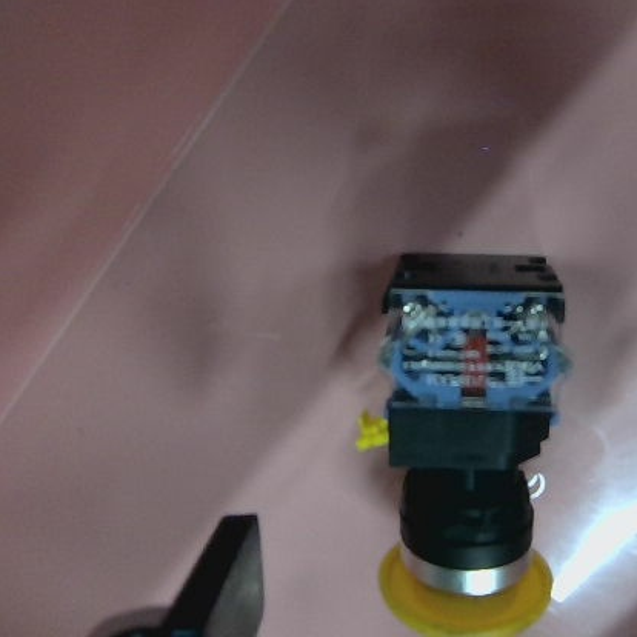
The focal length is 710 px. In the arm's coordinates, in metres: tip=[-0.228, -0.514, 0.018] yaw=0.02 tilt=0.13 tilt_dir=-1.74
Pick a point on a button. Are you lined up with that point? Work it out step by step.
Button: at (471, 406)
Going straight down, the gripper lands at: (472, 527)
Offset right in the image ~ 0.000 m
Offset up in the image ~ 0.036 m
Image right, in the arm's axes = (cos(yaw), sin(yaw)) = (cos(0.02), sin(0.02)) = (1.000, 0.020)
Image up, in the arm's axes = (-sin(yaw), cos(yaw)) = (-0.020, 1.000)
Move = offset right * image right + offset up * image up = 0.000 * (1.000, 0.020) + 0.036 * (-0.020, 1.000) = (-0.001, 0.036) m
New position = tip + move = (-0.228, -0.514) + (-0.001, 0.036) = (-0.229, -0.478) m
Length of the move = sqrt((-0.001)**2 + 0.036**2) = 0.036 m
Lined up (within 0.02 m)? 0.036 >= 0.02, so no
